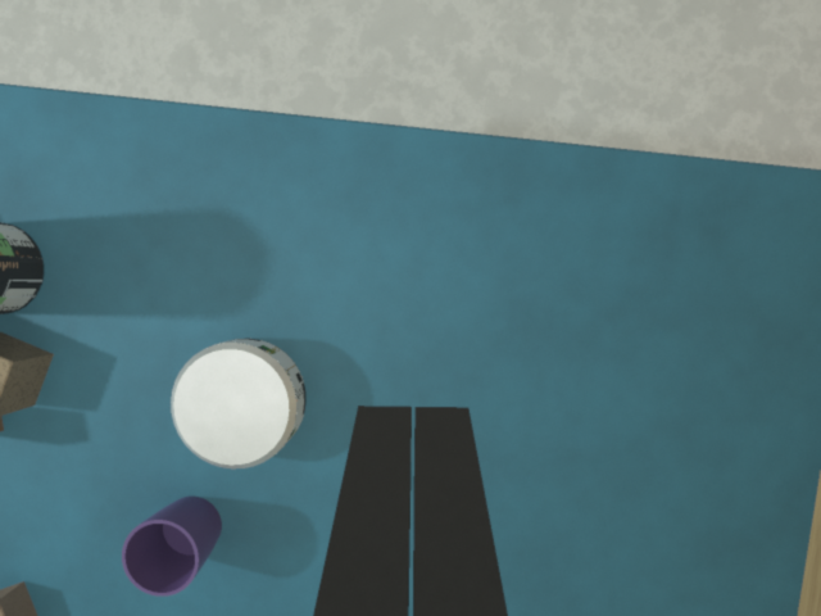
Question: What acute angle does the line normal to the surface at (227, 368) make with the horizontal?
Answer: 90°

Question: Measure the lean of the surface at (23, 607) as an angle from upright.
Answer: 0°

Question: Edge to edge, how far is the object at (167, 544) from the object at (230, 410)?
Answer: 3.8 cm

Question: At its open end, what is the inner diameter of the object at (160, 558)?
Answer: 4.6 cm

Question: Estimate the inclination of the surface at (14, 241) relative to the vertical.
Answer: 0°

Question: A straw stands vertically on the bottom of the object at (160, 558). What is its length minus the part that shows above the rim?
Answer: 4.2 cm

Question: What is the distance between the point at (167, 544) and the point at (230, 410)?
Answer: 12.5 cm

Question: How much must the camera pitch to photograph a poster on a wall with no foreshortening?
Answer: 86°

